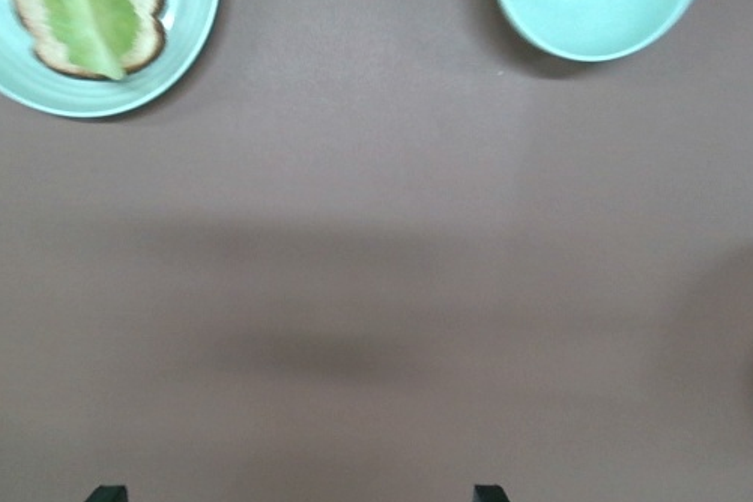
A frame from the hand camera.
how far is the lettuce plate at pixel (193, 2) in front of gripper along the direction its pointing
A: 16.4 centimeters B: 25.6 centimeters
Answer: B
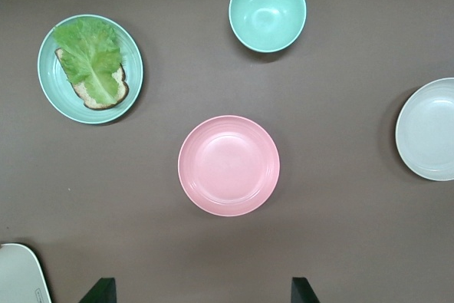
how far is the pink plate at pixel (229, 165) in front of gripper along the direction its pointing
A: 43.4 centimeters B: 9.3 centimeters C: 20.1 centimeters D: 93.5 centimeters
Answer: A
